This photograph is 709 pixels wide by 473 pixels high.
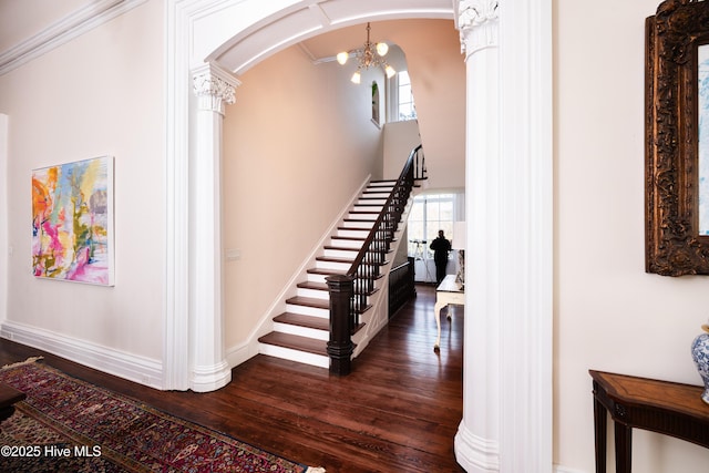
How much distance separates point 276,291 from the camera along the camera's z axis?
4047 mm

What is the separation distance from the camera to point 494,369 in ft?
5.57

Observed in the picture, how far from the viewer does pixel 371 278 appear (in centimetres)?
411

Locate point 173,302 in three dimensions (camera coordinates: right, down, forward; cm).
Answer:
(-167, 61, 271)

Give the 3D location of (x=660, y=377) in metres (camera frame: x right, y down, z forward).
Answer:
(1.50, 0.69, 1.44)

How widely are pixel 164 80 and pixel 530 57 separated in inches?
119

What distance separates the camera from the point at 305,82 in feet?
15.9

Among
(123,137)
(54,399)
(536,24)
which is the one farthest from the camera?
(123,137)

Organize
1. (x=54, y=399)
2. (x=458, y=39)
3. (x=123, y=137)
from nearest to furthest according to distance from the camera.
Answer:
(x=54, y=399)
(x=123, y=137)
(x=458, y=39)

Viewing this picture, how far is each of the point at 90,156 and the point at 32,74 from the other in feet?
6.25

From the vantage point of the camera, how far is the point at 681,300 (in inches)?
55.4

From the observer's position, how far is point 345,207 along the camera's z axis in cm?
640

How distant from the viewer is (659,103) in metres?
1.39

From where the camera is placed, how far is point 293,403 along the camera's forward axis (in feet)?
8.23

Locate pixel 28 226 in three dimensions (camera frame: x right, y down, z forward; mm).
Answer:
(-4403, -135, 3965)

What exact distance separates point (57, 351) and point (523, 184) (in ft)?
17.1

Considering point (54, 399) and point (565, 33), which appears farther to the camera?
point (54, 399)

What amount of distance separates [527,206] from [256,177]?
3.05 meters

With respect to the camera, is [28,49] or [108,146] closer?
[108,146]

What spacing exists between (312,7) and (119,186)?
8.52 feet

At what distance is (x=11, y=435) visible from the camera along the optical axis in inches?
82.1

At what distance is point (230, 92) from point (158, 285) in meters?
2.00

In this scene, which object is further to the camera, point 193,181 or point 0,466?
point 193,181
